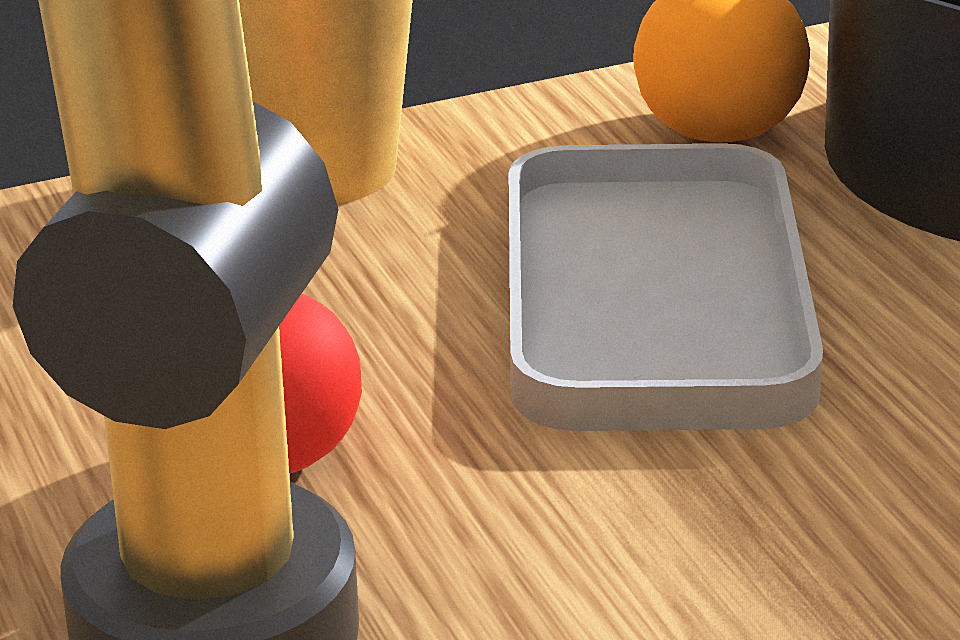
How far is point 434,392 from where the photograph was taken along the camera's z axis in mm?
848

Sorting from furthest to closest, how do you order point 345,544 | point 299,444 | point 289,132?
point 299,444
point 345,544
point 289,132

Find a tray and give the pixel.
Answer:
(658, 290)

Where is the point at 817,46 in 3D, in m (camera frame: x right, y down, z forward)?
(0.149, -0.120, 1.079)

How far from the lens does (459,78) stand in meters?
3.110

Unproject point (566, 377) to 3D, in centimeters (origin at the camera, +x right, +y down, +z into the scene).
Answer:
(3.0, 2.0, 84.9)

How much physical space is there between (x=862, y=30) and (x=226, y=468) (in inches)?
14.29

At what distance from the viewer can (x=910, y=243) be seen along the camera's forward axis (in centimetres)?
93.0

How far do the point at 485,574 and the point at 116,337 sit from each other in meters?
0.171

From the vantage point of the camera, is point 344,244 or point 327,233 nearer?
point 327,233

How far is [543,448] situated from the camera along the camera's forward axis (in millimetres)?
818

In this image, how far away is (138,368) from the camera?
64.3 centimetres

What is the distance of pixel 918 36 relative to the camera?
2.952ft

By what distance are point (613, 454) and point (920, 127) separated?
0.197 metres

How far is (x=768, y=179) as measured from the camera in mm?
955

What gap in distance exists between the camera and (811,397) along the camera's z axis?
82.9cm

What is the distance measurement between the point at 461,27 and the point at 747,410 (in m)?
2.457

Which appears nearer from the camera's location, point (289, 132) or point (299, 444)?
point (289, 132)
